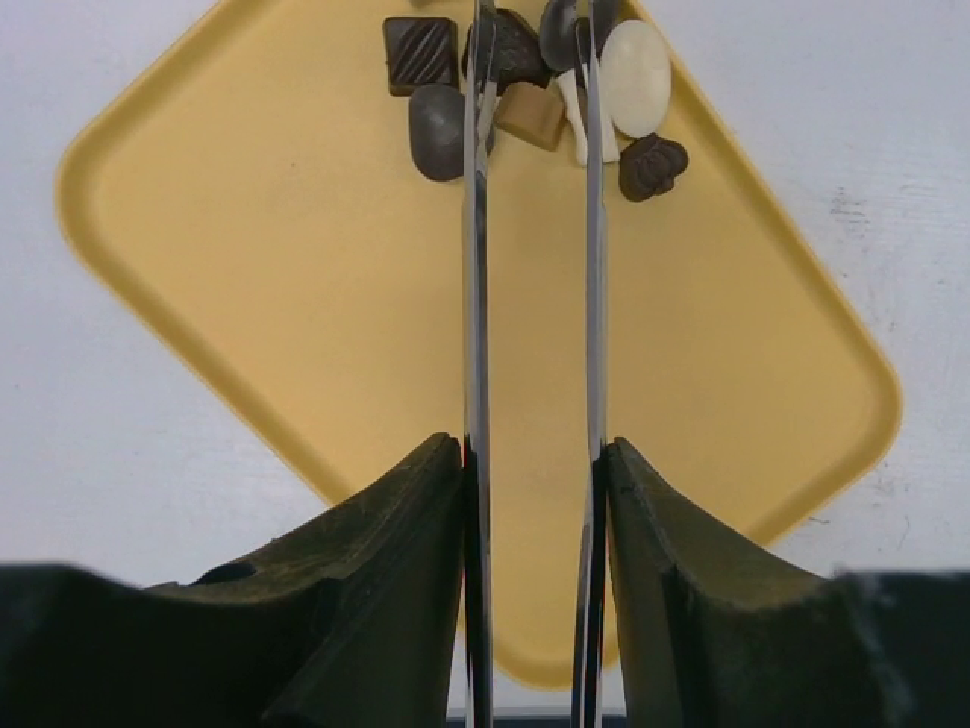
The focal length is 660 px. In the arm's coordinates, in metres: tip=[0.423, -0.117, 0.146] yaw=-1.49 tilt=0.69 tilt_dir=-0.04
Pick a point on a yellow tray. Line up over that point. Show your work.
Yellow tray: pixel (256, 219)
Where the gripper would land: (515, 348)
Offset right in the picture ≈ -0.101 m
Offset up in the picture ≈ 0.053 m
Picture right, in the arm's axes = (cos(yaw), sin(yaw)) = (cos(-1.49), sin(-1.49)) = (0.081, -0.997)
Picture up, in the arm's axes = (-sin(yaw), cos(yaw)) = (0.997, 0.081)
Move = offset right * picture right + offset up * picture up = -0.101 * (0.081, -0.997) + 0.053 * (0.997, 0.081) = (0.045, 0.105) m
New position = tip + move = (0.423, -0.117) + (0.045, 0.105) = (0.468, -0.012) m
Length of the move = sqrt(0.045^2 + 0.105^2) = 0.114 m
Lined up before moving (within 0.02 m)? 0.114 >= 0.02, so no
